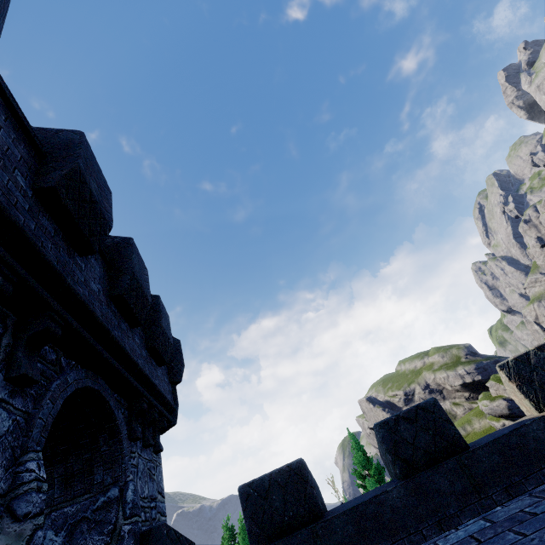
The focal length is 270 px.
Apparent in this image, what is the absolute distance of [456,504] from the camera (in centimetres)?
432

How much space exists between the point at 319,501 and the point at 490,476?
9.39ft

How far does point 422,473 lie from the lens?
4.61m

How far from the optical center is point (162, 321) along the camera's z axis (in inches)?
320

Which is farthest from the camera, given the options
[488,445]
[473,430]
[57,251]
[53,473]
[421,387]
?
[421,387]

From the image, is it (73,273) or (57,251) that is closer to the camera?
(57,251)

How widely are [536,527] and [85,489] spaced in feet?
22.6

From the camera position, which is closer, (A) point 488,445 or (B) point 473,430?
(A) point 488,445

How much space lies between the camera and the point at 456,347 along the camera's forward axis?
75000mm

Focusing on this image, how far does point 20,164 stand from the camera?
3584mm

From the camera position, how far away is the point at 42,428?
3402 millimetres

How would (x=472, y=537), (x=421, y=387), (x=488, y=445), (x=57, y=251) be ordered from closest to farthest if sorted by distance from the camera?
(x=472, y=537) → (x=57, y=251) → (x=488, y=445) → (x=421, y=387)

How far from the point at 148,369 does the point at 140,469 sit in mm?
2247

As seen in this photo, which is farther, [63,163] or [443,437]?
[443,437]

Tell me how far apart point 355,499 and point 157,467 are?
5.64 meters

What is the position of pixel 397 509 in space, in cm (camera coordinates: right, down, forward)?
(202, 383, 441)

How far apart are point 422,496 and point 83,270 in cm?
682

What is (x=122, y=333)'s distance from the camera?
5934 mm

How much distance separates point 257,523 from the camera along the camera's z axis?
4805 millimetres

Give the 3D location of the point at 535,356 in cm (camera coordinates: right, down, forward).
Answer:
(516, 165, 535)

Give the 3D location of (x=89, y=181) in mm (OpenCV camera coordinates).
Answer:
(-3022, -1500, 4508)

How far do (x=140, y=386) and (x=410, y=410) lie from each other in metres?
6.00

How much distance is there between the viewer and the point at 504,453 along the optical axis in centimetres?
456
